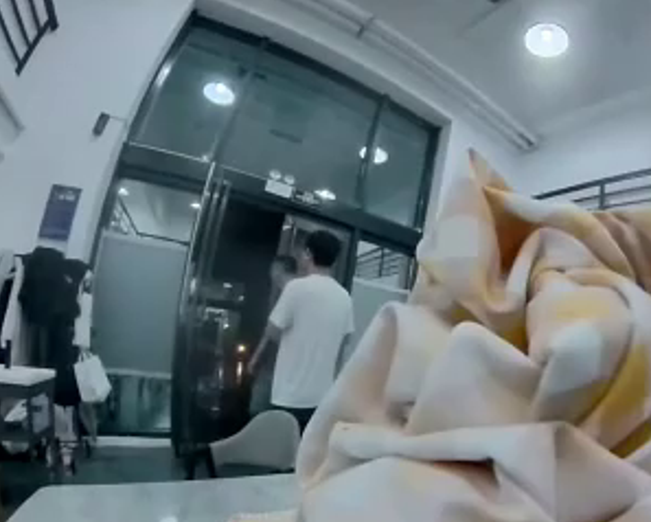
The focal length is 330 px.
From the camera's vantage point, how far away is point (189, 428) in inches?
106.31

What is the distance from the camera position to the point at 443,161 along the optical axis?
14.245 ft

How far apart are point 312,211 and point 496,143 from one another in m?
3.009

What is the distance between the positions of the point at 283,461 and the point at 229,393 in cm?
212.5

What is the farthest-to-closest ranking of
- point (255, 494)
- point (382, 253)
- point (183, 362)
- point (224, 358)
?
1. point (382, 253)
2. point (224, 358)
3. point (183, 362)
4. point (255, 494)

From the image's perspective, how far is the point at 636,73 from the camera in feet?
9.281

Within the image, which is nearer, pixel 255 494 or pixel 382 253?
pixel 255 494

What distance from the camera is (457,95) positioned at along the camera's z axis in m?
4.298

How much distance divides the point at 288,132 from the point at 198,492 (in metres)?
3.858

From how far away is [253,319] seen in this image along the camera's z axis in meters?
3.562

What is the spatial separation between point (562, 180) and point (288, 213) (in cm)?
348.5

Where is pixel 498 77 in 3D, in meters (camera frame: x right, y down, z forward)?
(2.016, -2.596, 4.014)

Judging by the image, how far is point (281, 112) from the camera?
4061 millimetres

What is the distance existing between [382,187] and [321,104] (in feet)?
4.110

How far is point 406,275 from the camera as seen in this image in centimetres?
427.9

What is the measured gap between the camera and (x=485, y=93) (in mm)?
4308

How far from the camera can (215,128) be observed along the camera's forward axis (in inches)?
148.12

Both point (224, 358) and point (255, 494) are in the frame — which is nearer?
point (255, 494)

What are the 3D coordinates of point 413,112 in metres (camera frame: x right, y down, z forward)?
(1.064, -2.098, 4.625)

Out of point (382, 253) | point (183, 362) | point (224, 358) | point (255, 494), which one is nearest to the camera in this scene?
point (255, 494)

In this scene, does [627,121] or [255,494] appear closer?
[255,494]

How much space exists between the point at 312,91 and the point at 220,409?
3639 millimetres

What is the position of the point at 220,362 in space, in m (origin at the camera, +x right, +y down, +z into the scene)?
(-1.069, 0.934, 3.361)
